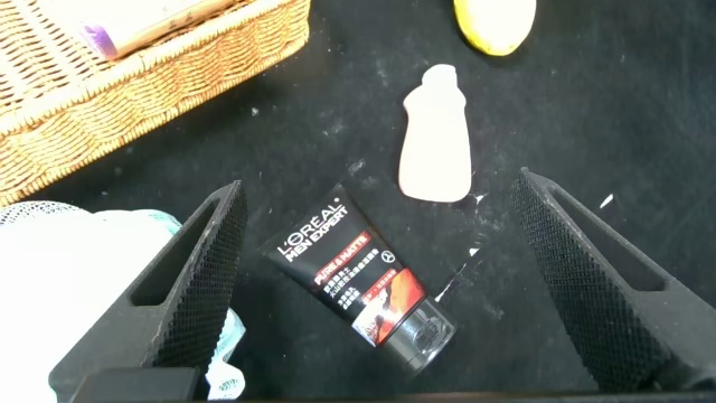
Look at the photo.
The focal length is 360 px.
**To move the view from the black face-wash tube over to the lemon, should the frame pan left or right?**
Right.

**If only the left half of the picture were blacked out, would the lemon be mostly blacked out too?**
No.

